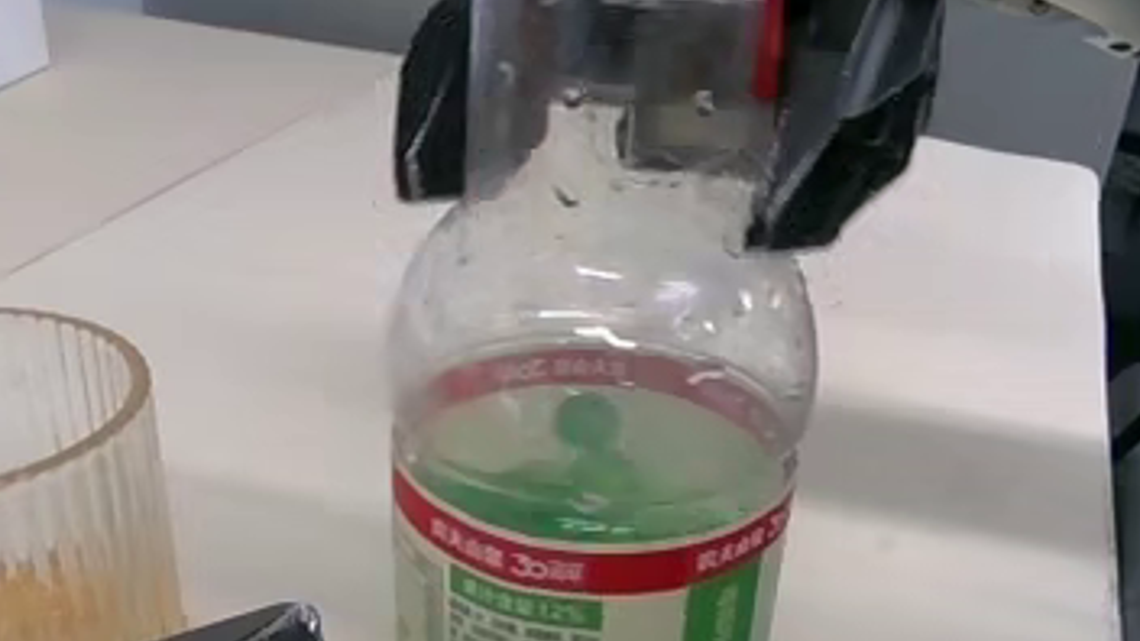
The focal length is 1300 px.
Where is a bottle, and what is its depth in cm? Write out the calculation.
Pixel: (604, 367)
Endpoints: (393, 378), (814, 378)
Size in the image = 814 − 393 = 421 px
Physical size ≈ 6.0 cm
Distance = focal length × physical size ÷ size in the image = 1300 × 6.0 ÷ 421 = 18.5 cm
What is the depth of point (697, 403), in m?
0.179
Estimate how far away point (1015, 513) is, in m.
0.381
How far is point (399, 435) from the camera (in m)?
0.188
